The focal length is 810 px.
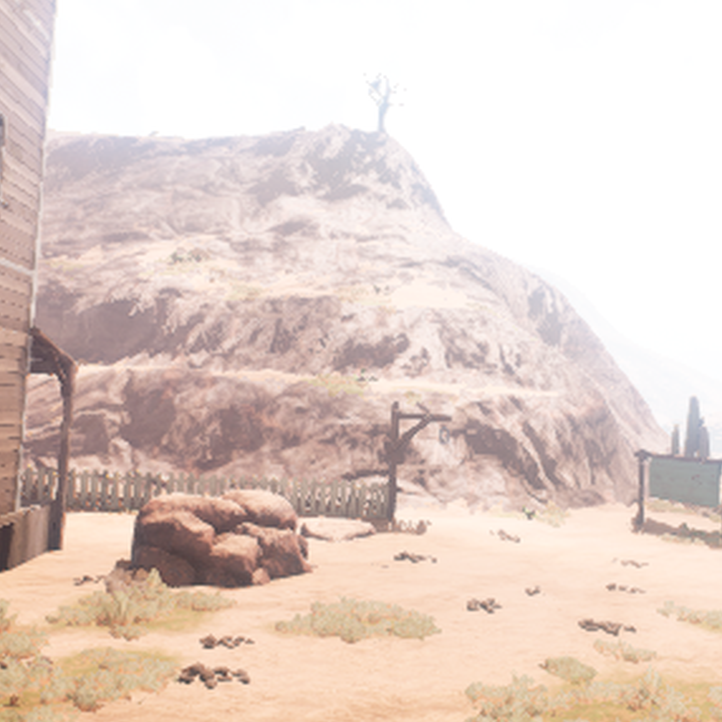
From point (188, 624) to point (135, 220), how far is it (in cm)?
3630

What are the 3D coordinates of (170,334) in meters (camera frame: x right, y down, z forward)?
(-6.87, -0.95, 31.18)

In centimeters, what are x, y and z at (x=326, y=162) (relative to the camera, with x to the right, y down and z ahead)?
(-183, -1247, 5198)

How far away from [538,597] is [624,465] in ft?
55.4

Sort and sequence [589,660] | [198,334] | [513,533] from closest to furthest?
1. [589,660]
2. [513,533]
3. [198,334]

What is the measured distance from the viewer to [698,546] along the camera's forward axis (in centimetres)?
1941

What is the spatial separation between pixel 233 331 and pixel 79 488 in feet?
32.2

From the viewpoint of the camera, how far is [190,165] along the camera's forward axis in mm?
51744

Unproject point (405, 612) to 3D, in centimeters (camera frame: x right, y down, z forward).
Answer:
(70, 368, 1171)

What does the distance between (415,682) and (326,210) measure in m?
39.7

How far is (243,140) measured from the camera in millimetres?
56050

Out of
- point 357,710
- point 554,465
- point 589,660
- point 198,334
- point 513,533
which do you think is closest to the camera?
point 357,710

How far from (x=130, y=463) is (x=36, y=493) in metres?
3.00

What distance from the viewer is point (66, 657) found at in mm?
9541

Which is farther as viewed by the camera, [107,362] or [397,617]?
[107,362]

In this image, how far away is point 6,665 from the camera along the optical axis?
9.14 m

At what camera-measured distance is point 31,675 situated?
28.6ft

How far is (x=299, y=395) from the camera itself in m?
24.9

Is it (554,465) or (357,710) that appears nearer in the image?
(357,710)

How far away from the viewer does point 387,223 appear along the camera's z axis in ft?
152

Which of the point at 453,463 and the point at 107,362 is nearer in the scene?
the point at 453,463

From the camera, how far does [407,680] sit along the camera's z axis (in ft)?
29.9

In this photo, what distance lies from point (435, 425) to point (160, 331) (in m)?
12.4
